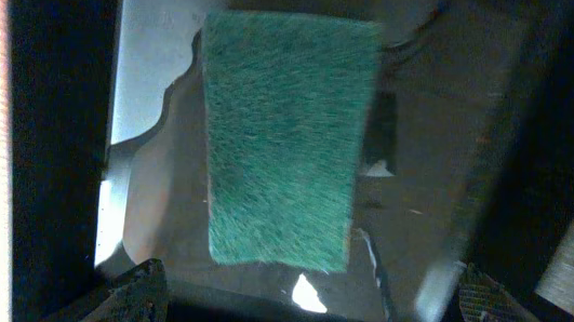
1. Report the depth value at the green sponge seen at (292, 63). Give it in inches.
4.4 in.
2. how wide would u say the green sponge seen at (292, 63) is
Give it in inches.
2.0 in.
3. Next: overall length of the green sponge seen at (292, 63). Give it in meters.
0.087 m.
